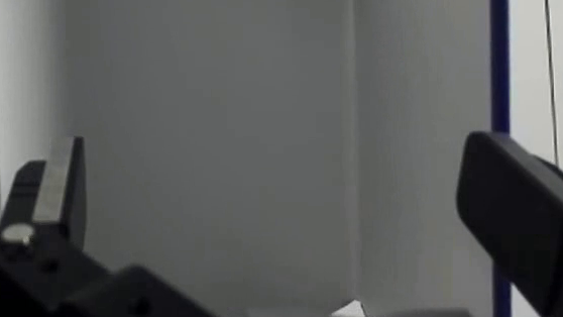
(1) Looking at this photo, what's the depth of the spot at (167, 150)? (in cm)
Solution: 30.8 centimeters
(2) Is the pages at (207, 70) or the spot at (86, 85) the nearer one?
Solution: the spot at (86, 85)
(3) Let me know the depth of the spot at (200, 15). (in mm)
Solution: 312 millimeters
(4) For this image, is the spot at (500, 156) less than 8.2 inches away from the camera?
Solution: yes
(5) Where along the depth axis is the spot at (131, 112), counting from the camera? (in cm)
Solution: 29.1 centimeters
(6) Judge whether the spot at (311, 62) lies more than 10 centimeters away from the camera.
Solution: yes
